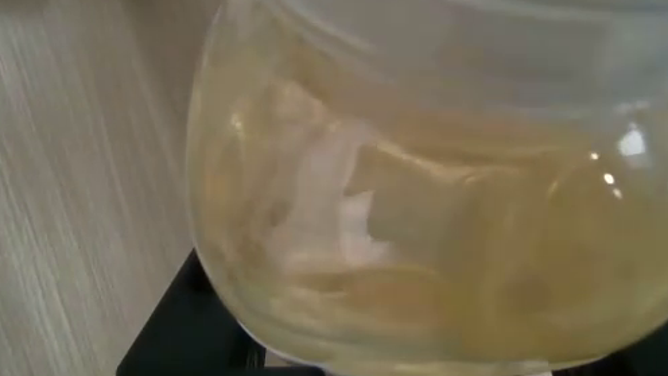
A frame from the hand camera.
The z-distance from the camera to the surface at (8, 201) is thirty-two centimetres.
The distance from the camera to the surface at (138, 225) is thirty-eight centimetres.
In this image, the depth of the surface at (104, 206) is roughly thirty-seven centimetres.
